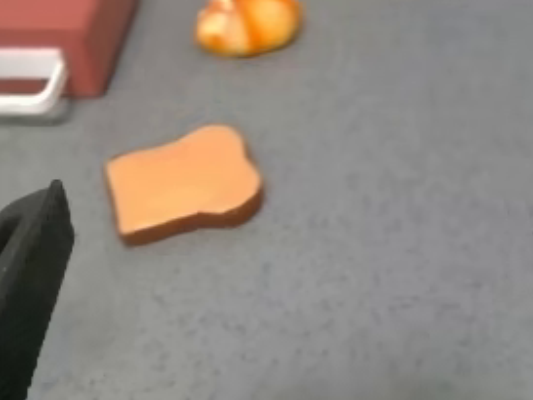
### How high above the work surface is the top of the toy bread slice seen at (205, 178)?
2.4 cm

